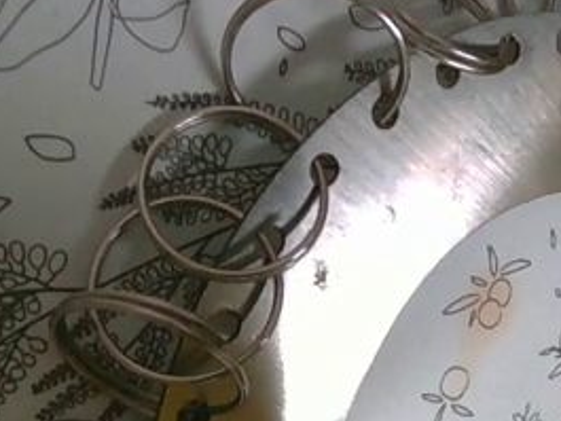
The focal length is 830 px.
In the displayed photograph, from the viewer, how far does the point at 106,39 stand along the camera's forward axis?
0.100 meters

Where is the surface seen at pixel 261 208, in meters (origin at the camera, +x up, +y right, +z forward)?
(0.000, -0.002, 0.109)

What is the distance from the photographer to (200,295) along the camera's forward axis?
0.348ft

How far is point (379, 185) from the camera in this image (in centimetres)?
11.6

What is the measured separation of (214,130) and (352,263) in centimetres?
2.6

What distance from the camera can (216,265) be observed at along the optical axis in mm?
106

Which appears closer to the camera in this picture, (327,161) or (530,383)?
(327,161)

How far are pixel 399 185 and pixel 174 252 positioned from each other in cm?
3.5

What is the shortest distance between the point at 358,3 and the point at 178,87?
30 millimetres

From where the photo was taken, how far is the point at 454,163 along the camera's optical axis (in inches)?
4.84

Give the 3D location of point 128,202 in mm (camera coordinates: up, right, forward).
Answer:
(1, -18, 102)

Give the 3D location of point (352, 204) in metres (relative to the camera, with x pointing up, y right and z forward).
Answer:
(0.001, 0.010, 0.114)

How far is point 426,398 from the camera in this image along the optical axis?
0.126m

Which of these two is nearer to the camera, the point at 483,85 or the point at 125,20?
the point at 125,20

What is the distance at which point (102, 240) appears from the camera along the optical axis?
0.329 ft

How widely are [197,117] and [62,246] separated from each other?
0.023 m

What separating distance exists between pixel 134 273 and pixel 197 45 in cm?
2.9

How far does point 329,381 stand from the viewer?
11.4cm

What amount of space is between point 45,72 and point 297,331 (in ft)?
0.148

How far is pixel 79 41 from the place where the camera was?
98 millimetres
